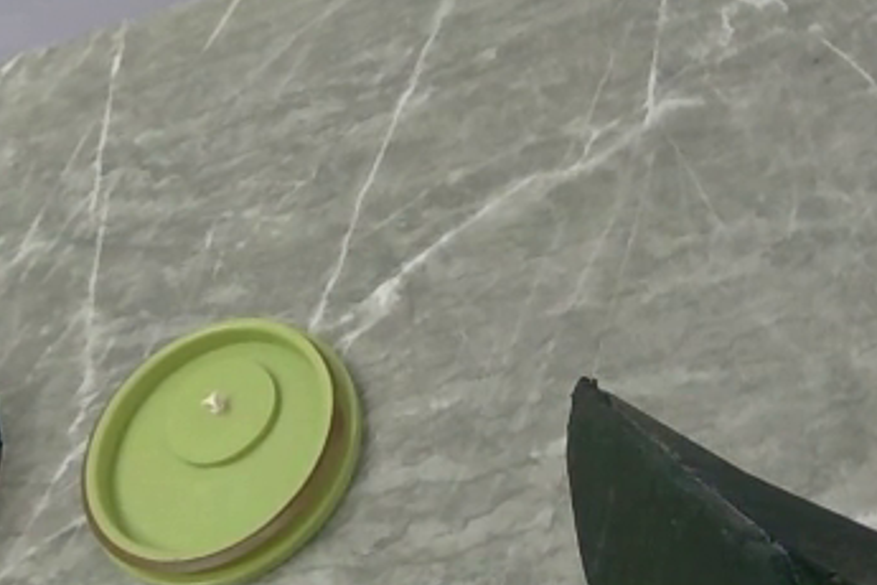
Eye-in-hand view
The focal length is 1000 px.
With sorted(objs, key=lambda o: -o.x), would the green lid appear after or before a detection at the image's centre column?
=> After
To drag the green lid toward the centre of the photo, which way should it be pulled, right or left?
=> Right
